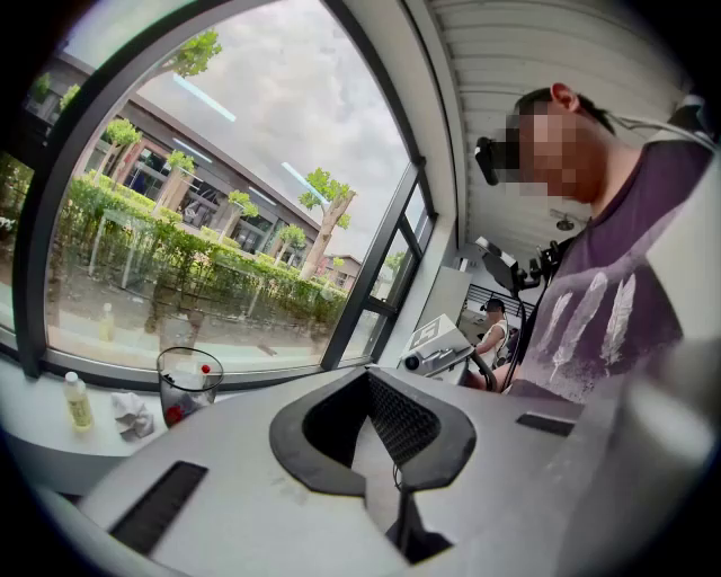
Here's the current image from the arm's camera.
A string stretched from the surface at (x=448, y=149) to the surface at (x=361, y=260) would measure one hundred twenty-seven centimetres.
Of the surface at (x=451, y=158) and the surface at (x=465, y=188), the camera is farther from the surface at (x=465, y=188).
Measured in 3D, the distance from the surface at (x=456, y=154) to the surface at (x=451, y=158) is seven centimetres.
As far as I can tell, the surface at (x=465, y=184) is one hundred fifty-six centimetres from the camera.
The surface at (x=393, y=351) appears at a camera distance of one hundred ninety-five centimetres.
The distance of the surface at (x=465, y=188) from the surface at (x=465, y=184) is about seven centimetres.
The camera is separated from the surface at (x=456, y=154) by one hundred twenty-three centimetres.
